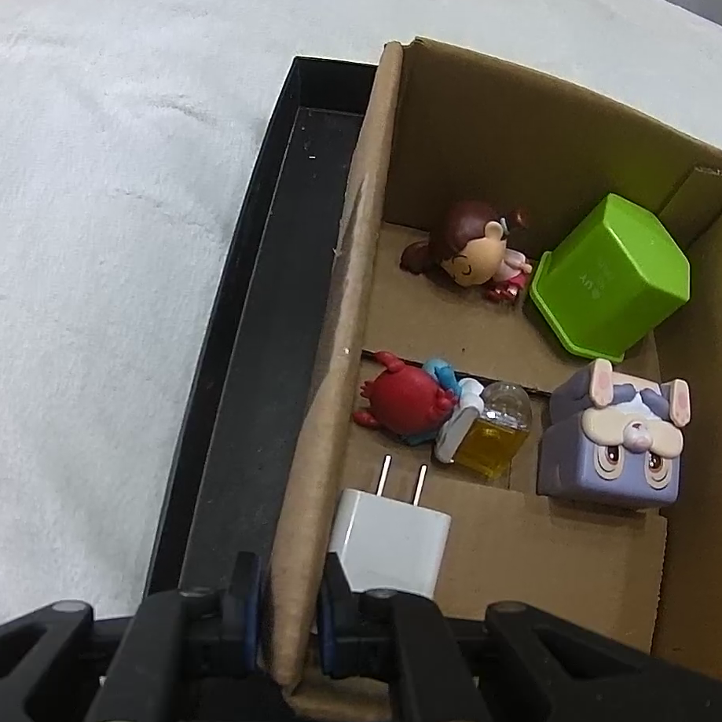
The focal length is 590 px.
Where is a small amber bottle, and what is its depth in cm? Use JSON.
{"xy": [500, 432], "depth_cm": 18.0}
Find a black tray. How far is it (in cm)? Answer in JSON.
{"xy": [251, 390], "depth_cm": 21.6}
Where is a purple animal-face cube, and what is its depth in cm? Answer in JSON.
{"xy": [613, 439], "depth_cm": 16.5}
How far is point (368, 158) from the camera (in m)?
0.136
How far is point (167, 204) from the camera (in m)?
0.248
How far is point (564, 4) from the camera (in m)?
0.349
